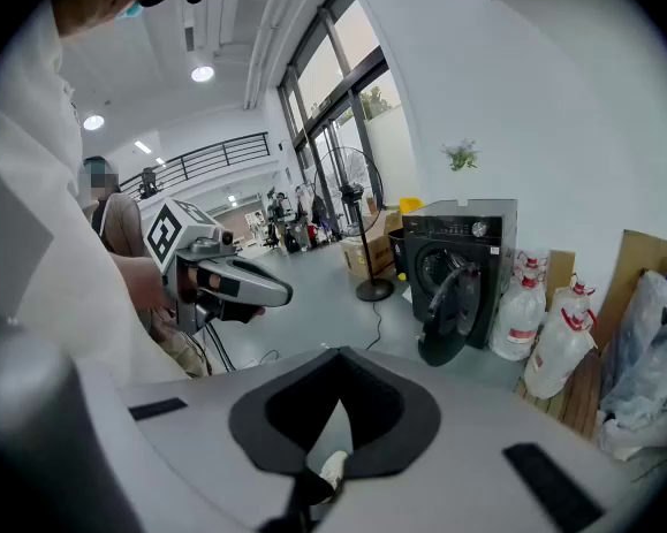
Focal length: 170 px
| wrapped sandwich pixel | Not found. |
| washing machine (x, y) | <475, 252> |
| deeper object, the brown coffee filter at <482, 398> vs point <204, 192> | No brown coffee filter in this image. |
